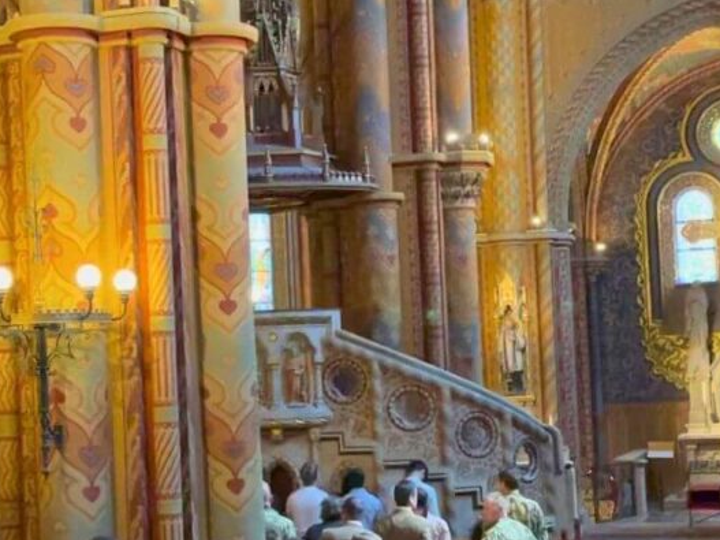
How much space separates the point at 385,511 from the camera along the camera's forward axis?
50.7 feet

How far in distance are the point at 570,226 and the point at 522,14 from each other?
364cm

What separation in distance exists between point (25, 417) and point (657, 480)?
79.4 ft

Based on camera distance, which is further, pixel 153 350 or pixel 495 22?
pixel 495 22

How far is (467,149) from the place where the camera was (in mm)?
23121

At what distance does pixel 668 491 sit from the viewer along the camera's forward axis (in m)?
33.4

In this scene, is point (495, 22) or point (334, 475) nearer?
point (334, 475)

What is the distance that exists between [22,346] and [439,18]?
43.7ft

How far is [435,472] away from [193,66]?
8922 millimetres

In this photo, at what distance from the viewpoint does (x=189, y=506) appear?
1112 cm

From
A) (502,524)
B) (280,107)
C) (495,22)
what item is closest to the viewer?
(502,524)

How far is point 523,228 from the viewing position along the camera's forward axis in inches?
1131

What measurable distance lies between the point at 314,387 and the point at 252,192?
7.52ft

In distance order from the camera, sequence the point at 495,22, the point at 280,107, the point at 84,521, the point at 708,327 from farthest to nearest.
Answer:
the point at 708,327 → the point at 495,22 → the point at 280,107 → the point at 84,521

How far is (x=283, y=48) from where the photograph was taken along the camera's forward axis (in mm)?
19120

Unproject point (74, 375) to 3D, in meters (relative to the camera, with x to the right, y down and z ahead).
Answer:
(-1.80, 0.66, 10.71)

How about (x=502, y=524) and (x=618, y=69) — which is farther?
(x=618, y=69)

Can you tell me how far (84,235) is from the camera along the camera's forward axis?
10799 millimetres

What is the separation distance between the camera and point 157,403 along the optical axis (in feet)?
36.1

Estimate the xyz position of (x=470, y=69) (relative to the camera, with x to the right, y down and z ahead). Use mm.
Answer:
(1662, -3028, 26141)

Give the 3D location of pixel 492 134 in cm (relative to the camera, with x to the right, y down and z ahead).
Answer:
(220, -225, 2889)

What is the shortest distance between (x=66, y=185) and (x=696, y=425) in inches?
906

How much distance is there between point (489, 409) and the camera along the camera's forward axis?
64.6ft
